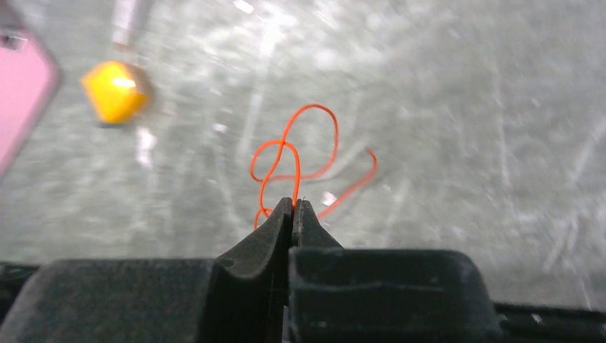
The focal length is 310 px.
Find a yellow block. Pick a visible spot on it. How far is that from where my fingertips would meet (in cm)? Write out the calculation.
Where the fingertips would meet: at (296, 209), depth ≈ 14.9 cm
Yellow block: at (114, 83), depth ≈ 25.7 cm
Forward = object depth - fingertip depth = 25.7 - 14.9 = 10.8 cm
Right of the fingertips ≈ -15.6 cm
Down from the fingertips ≈ -9.1 cm
Distance = √(forward² + right² + down²) = √(10.8² + (-15.6)² + (-9.1)²) = 21.0 cm
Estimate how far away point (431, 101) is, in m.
0.203
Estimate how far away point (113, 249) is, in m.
0.315
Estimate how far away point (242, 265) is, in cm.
7.4
